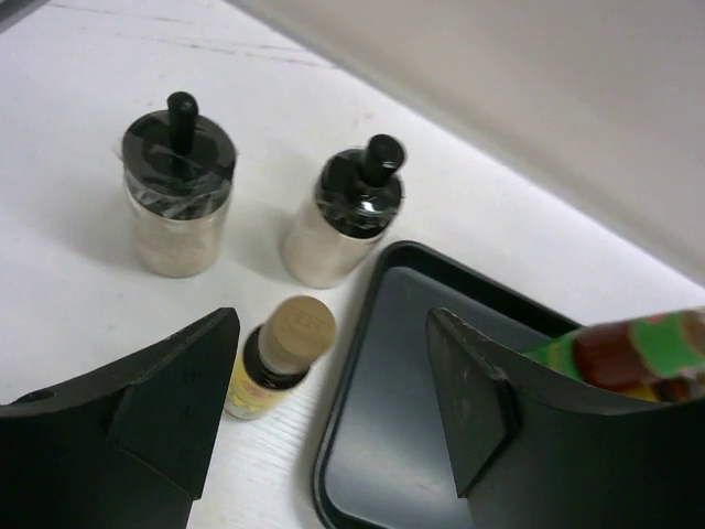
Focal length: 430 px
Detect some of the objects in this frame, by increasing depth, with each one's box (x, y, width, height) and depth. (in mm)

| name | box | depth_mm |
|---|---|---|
| small bottle with cork | [225, 295, 111, 125] | 180 |
| small bottle with cork | [121, 93, 116, 185] | 233 |
| green and red bottle | [525, 309, 180, 83] | 286 |
| black tray | [313, 241, 264, 288] | 318 |

